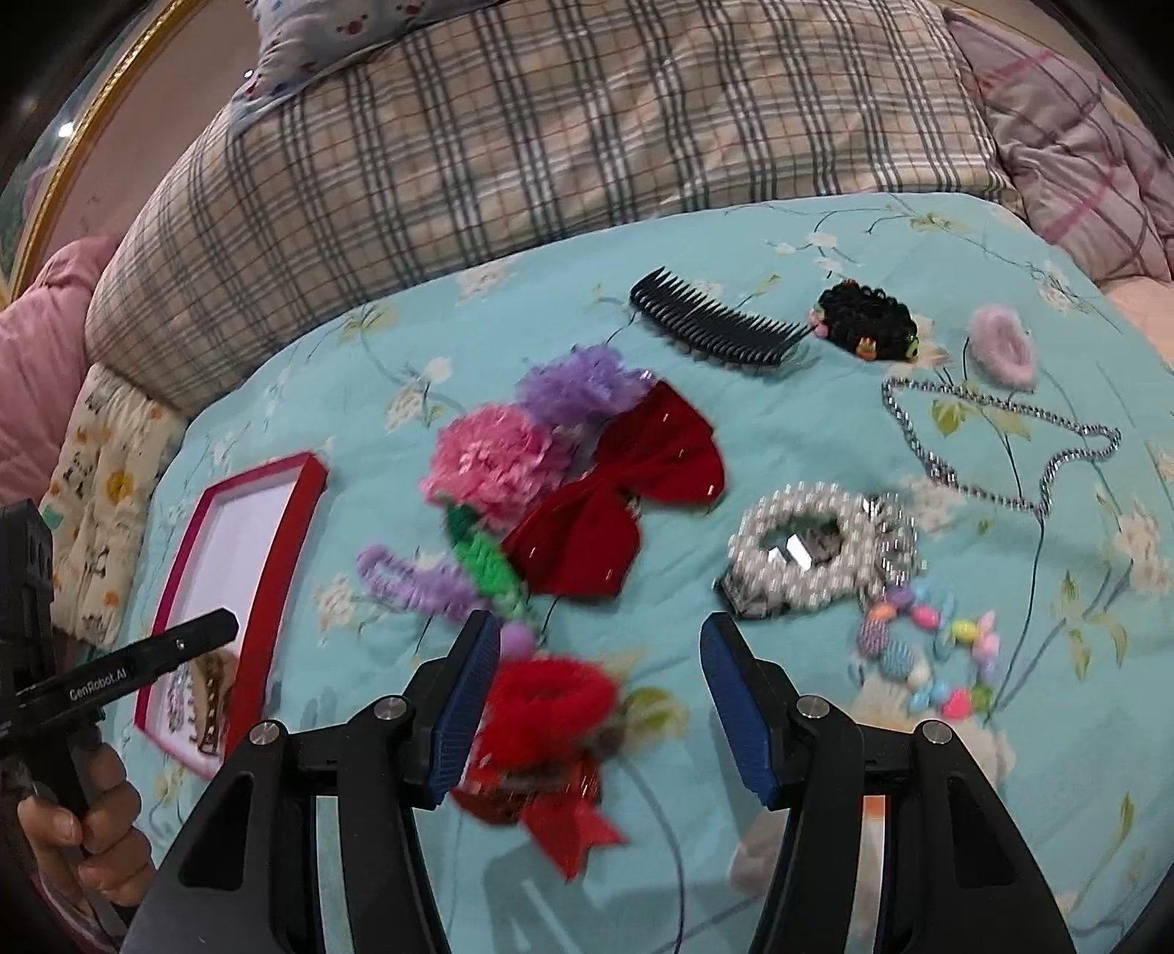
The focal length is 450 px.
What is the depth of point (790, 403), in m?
0.223
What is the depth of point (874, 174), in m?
0.330
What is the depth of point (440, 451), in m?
0.271
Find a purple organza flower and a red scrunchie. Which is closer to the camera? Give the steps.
Purple organza flower: at (588, 385), depth ≈ 21.2 cm
Red scrunchie: at (548, 704), depth ≈ 15.0 cm
Compare the depths: 15.0 < 21.2
Closer to the camera: red scrunchie
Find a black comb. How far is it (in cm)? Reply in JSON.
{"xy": [706, 329], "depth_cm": 26.9}
